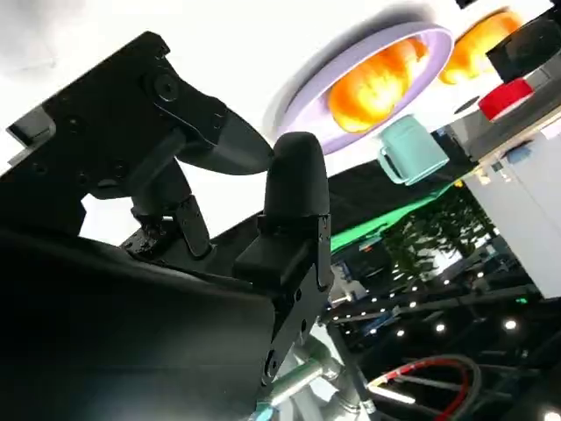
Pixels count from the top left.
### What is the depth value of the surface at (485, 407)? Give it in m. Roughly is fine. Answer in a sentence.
It's roughly 3.5m from the lens.

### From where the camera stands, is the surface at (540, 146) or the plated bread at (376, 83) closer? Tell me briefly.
Going with the plated bread at (376, 83).

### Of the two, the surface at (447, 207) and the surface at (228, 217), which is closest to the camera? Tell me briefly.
The surface at (228, 217), I think.

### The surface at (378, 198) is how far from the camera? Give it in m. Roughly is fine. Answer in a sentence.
The depth is 1.1m.

